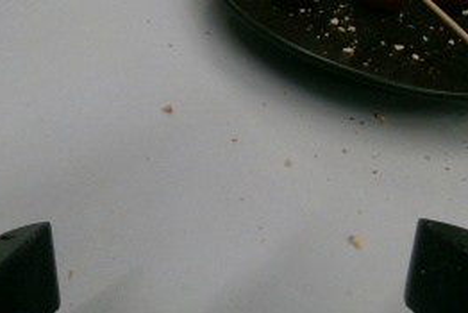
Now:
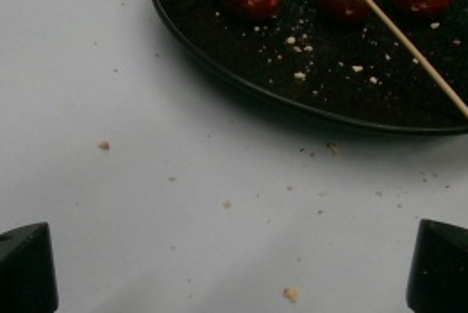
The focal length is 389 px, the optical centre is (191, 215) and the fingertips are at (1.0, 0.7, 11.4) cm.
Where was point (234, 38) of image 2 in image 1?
[284, 17]
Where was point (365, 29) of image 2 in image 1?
[401, 14]
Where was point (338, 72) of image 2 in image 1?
[381, 50]
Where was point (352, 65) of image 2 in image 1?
[394, 44]
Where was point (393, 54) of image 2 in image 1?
[430, 36]
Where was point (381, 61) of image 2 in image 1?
[420, 42]
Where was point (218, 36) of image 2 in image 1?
[270, 15]
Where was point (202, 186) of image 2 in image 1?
[263, 148]
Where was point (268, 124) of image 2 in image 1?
[318, 95]
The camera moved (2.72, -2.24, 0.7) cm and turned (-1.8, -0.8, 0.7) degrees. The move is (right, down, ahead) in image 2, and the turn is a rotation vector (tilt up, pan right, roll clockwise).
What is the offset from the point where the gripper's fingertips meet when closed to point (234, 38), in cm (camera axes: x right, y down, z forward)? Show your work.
Same point in image 1: (284, 17)
Lens distortion: small
With the camera's turn undone = (284, 17) rotated by (1.8, 0.8, -0.7) degrees = (289, -1)
Parallax in x = 289 - 234 = 55 px
Pixels from centre = 289 - 191 = 98 px
Depth = (focal length * move right - pixels from centre * move ahead) / parallax = (389 * 2.72 - 98 * 0.7) / 55 = (1058.08 - 68.6) / 55 = 989.48 / 55 = 18.0 cm
Right of the camera = (x - centre x) * depth / focal length = (234 - 191) * 18.0 / 389 = 2.0 cm
Down from the camera = (y - centre y) * depth / focal length = (38 - 215) * 18.0 / 389 = -8.2 cm
Offset = (right, down, depth) - fingertips = (2.0, -8.2, 18.0) - (1.0, 0.7, 11.4) = (1.0, -8.9, 6.6) cm
Between the fingers? no
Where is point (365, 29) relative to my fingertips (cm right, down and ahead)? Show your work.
Same point in image 1: (401, 14)
Lens distortion: small
With the camera's turn undone = (401, 14) rotated by (1.8, 0.8, -0.7) degrees = (409, -6)
Parallax in x = 409 - 365 = 44 px
Pixels from centre = 409 - 191 = 218 px
Depth = (focal length * move right - pixels from centre * move ahead) / parallax = (389 * 2.72 - 218 * 0.7) / 44 = (1058.08 - 152.6) / 44 = 905.48 / 44 = 20.6 cm
Right of the camera = (x - centre x) * depth / focal length = (365 - 191) * 20.6 / 389 = 9.2 cm
Down from the camera = (y - centre y) * depth / focal length = (29 - 215) * 20.6 / 389 = -9.8 cm
Offset = (right, down, depth) - fingertips = (9.2, -9.8, 20.6) - (1.0, 0.7, 11.4) = (8.2, -10.5, 9.2) cm
Between the fingers? no
